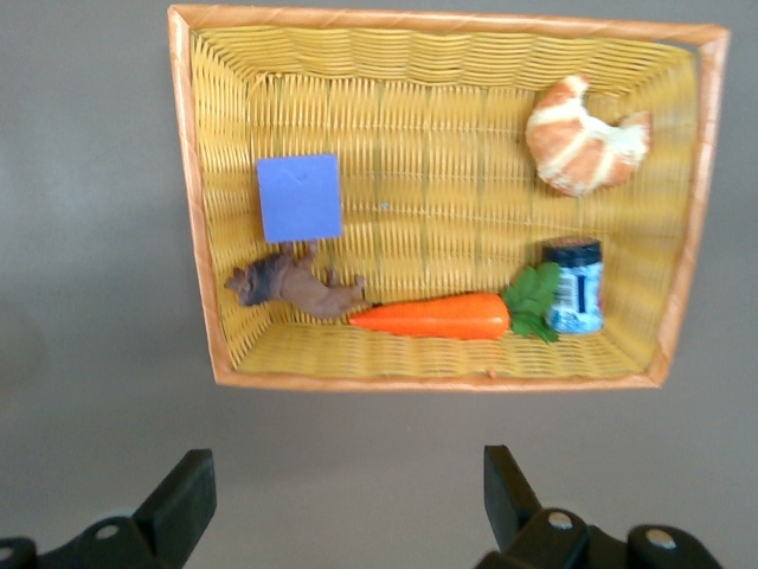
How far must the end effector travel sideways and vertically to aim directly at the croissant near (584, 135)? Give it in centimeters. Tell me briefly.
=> Shift 17.2 cm to the right and 15.4 cm up.
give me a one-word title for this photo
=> basketful
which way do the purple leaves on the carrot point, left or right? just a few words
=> right, but they're green
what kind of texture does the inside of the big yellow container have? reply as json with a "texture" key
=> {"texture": "woven"}
